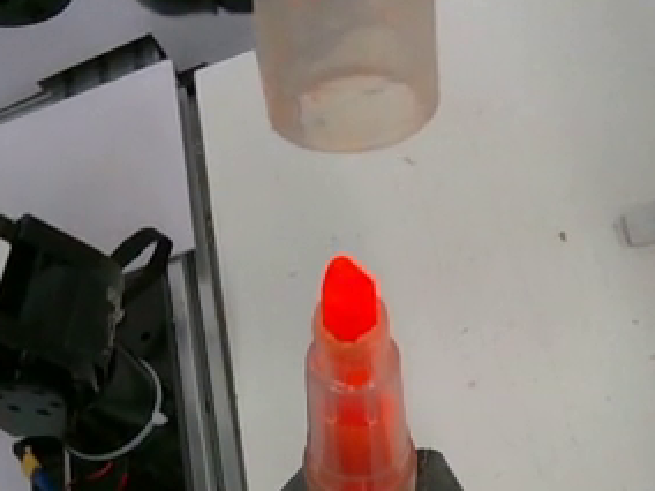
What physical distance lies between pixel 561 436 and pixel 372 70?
0.41 metres

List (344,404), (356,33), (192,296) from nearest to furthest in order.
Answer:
(356,33)
(344,404)
(192,296)

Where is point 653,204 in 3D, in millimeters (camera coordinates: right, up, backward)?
(181, 23, -494)

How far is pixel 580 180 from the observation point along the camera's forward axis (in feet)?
1.75

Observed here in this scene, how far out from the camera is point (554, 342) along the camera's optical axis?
1.566ft

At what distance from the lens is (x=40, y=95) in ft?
2.47

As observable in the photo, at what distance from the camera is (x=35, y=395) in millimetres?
434

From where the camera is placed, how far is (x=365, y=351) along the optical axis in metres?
0.08

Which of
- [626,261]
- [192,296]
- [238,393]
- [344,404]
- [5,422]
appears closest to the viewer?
[344,404]

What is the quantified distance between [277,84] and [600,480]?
1.331ft

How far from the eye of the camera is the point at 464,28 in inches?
25.19

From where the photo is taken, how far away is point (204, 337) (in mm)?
561

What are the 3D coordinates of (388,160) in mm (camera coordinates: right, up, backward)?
(40, 54, -593)

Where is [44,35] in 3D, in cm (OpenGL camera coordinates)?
(-20.6, 15.2, -71.6)

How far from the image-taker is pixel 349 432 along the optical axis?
0.276 feet

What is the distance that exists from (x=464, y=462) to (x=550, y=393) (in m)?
0.06

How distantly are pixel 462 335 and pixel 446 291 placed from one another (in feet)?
0.10

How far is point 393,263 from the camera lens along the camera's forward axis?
54.4cm

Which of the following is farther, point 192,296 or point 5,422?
point 192,296

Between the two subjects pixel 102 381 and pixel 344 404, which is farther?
pixel 102 381

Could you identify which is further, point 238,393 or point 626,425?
point 238,393

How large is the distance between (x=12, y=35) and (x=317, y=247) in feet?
1.00

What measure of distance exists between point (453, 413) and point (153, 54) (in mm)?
408
